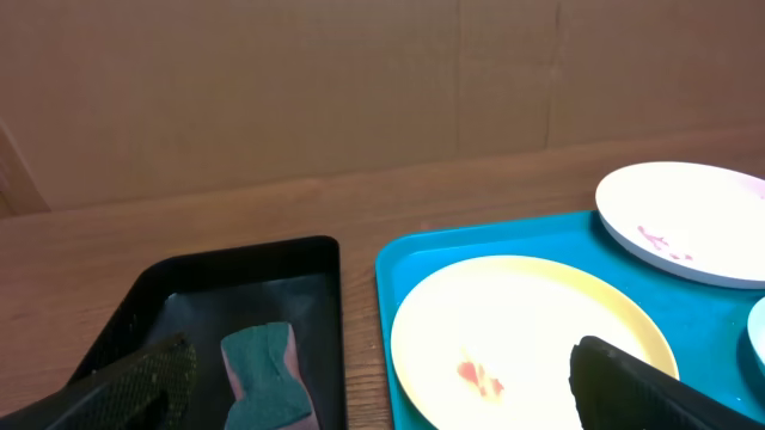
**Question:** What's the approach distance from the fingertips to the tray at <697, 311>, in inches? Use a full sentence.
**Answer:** Moving straight along its axis, the tool tip reaches the level of the tray at <697, 311> after 6.6 in.

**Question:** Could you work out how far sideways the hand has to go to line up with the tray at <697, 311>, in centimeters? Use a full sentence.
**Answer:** Lining my fingers up with the tray at <697, 311> takes a sideways move of 24.7 cm right.

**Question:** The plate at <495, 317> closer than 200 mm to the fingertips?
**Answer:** no

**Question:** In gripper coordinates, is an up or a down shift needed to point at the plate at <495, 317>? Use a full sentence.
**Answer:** To aim directly at the plate at <495, 317>, the end effector must shift, in its own frame, down.

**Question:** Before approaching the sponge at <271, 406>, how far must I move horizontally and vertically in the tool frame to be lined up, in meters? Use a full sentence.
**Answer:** To center the sponge at <271, 406> on the tool axis, the gripper moves 0.069 m left and 0.140 m down.

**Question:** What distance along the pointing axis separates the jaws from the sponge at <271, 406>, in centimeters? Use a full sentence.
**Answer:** Along the tool axis, the sponge at <271, 406> sits beyond the tool tip by 9.2 cm.

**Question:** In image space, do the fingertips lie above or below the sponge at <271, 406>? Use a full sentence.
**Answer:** The fingertips appear above the sponge at <271, 406> in the 2D image.

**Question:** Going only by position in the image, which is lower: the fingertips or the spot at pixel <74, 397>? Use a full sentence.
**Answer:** The spot at pixel <74, 397> is lower in the image.

